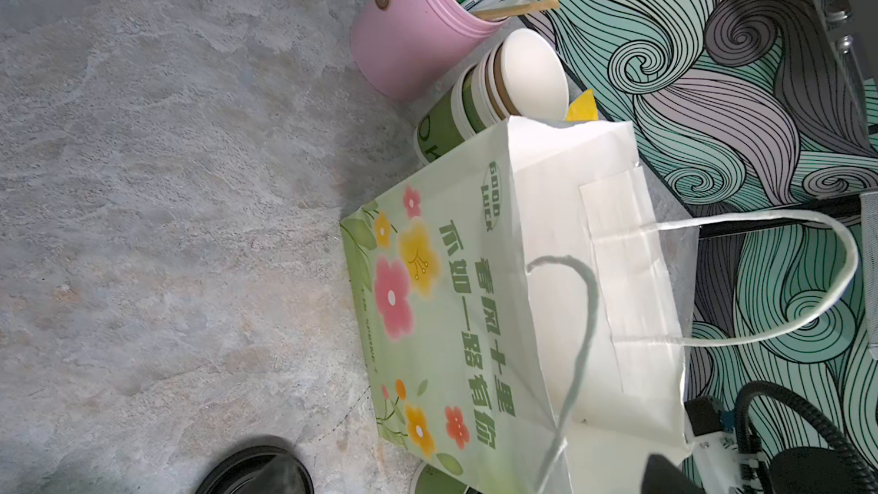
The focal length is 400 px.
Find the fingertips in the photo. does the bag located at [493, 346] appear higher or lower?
The bag located at [493, 346] is higher in the photo.

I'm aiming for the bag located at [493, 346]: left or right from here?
Right, judging by the image.

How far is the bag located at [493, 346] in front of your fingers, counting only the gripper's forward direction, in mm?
The bag located at [493, 346] is 114 millimetres ahead.

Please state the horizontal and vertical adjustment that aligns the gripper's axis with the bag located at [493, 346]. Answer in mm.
The gripper should go 12 millimetres right and 63 millimetres down.

